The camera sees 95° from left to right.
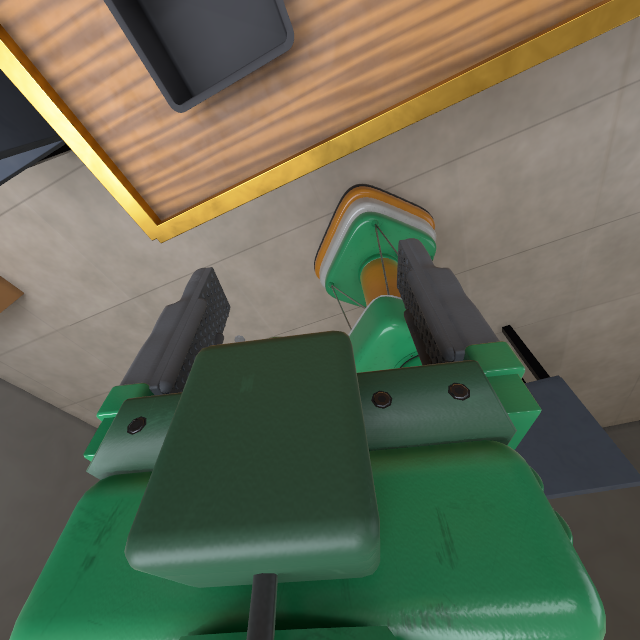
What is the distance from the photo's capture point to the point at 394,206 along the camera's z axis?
1.192 meters

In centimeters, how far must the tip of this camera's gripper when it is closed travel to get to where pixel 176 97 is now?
42.9

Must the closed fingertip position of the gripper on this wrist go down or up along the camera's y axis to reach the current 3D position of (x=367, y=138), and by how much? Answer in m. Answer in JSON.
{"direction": "up", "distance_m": 0.282}

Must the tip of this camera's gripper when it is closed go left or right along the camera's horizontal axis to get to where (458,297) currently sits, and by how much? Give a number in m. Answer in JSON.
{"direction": "right", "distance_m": 0.057}

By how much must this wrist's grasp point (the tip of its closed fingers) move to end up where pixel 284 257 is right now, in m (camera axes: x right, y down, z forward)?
(-0.178, -0.302, 1.354)

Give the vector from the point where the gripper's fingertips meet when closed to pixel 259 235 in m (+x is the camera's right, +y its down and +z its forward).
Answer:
(-0.291, -0.392, 1.269)

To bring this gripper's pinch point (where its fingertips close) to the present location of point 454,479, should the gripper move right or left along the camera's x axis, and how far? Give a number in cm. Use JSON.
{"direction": "right", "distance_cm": 3.1}

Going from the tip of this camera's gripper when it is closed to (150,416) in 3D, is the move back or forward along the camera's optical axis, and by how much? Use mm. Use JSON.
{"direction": "back", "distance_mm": 82}

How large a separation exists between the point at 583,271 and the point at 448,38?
176.4 centimetres

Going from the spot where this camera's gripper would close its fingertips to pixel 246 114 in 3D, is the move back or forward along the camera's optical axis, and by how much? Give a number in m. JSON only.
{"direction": "forward", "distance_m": 0.326}

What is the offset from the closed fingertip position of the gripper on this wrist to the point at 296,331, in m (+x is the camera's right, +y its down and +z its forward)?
(-0.145, 0.098, 1.709)

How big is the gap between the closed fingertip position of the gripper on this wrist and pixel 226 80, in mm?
389

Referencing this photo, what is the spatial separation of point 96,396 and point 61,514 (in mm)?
872

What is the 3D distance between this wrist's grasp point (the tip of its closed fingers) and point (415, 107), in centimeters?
46.7

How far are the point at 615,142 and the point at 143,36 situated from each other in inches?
67.51

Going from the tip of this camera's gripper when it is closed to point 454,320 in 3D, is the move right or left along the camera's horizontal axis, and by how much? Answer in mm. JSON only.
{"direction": "right", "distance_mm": 51}

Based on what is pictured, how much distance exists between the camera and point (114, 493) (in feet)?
0.197

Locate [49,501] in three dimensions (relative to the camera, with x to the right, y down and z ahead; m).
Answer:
(-1.970, 1.322, 2.114)

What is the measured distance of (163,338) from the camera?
0.364 feet

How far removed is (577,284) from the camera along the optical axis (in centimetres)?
168.6
